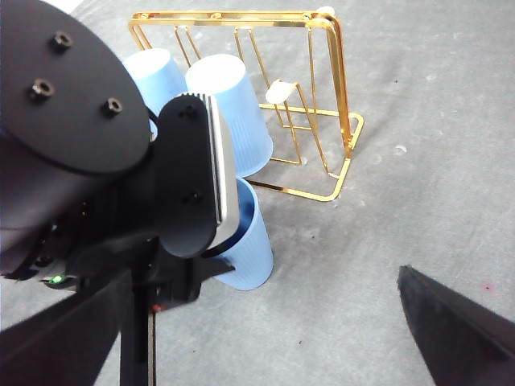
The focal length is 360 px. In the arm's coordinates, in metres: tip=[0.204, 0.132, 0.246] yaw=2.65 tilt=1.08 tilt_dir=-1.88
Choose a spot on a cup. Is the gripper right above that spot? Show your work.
Cup: at (250, 241)
Going straight down, the gripper lands: below the picture
Gap right in the picture ≈ -0.052 m
Gap up in the picture ≈ 0.093 m
Picture right, in the arm's axes = (cos(yaw), sin(yaw)) = (cos(2.65), sin(2.65)) = (-0.882, 0.472)
Picture up, in the arm's axes = (-sin(yaw), cos(yaw)) = (-0.472, -0.882)
Move = gap right * picture right + gap up * picture up = -0.052 * (-0.882, 0.472) + 0.093 * (-0.472, -0.882) = (0.002, -0.107) m
Target = tip + move = (0.204, 0.132) + (0.002, -0.107) = (0.206, 0.025) m
Length of the move = sqrt(0.002^2 + (-0.107)^2) = 0.107 m
Lined up (within 0.02 m)? 0.107 >= 0.02, so no
